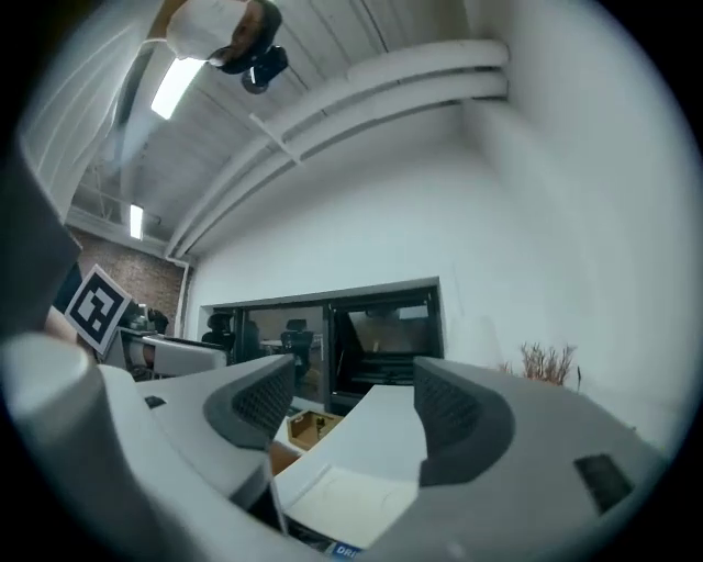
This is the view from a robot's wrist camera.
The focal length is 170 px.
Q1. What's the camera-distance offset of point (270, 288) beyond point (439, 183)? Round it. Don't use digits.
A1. forty-seven centimetres

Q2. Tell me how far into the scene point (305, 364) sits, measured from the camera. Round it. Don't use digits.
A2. one hundred fifty-two centimetres

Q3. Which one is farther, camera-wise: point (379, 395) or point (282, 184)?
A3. point (282, 184)

